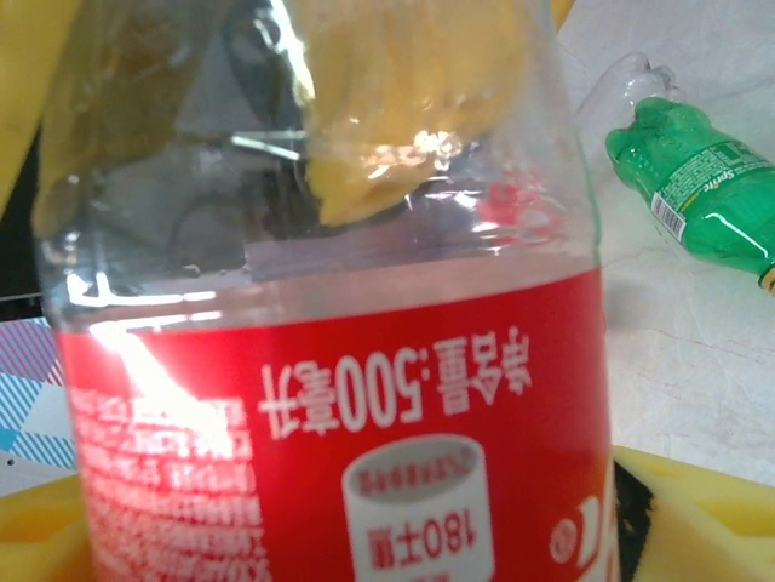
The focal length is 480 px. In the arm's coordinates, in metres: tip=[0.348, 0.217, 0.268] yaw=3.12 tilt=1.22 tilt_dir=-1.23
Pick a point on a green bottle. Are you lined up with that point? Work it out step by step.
Green bottle: pixel (696, 195)
Going straight down, the gripper lands at: (389, 472)
Gap right in the picture ≈ 0.058 m
Gap up in the picture ≈ 0.174 m
Picture right, in the arm's axes = (cos(yaw), sin(yaw)) = (cos(3.12), sin(3.12)) = (-1.000, 0.022)
Picture up, in the arm's axes = (-sin(yaw), cos(yaw)) = (-0.022, -1.000)
Move = gap right * picture right + gap up * picture up = 0.058 * (-1.000, 0.022) + 0.174 * (-0.022, -1.000) = (-0.062, -0.173) m
Target = tip + move = (0.348, 0.217) + (-0.062, -0.173) = (0.286, 0.044) m
Length of the move = sqrt((-0.062)^2 + (-0.173)^2) = 0.184 m
Lined up (within 0.02 m)? 0.184 >= 0.02, so no
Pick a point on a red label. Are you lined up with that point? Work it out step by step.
Red label: pixel (339, 462)
Going straight down, the gripper lands at: (389, 472)
Gap right in the picture ≈ 0.024 m, after correcting for the viewing angle (in raw pixels, the point is left of the landing spot)
Gap up in the picture ≈ -0.009 m, after correcting for the viewing angle (in raw pixels, the point is above the landing spot)
Picture right, in the arm's axes = (cos(yaw), sin(yaw)) = (cos(3.12), sin(3.12)) = (-1.000, 0.022)
Picture up, in the arm's axes = (-sin(yaw), cos(yaw)) = (-0.022, -1.000)
Move = gap right * picture right + gap up * picture up = 0.024 * (-1.000, 0.022) + (-0.009) * (-0.022, -1.000) = (-0.024, 0.010) m
Target = tip + move = (0.348, 0.217) + (-0.024, 0.010) = (0.324, 0.227) m
Length of the move = sqrt((-0.024)^2 + 0.010^2) = 0.026 m
Lined up (within 0.02 m)? 0.026 >= 0.02, so no
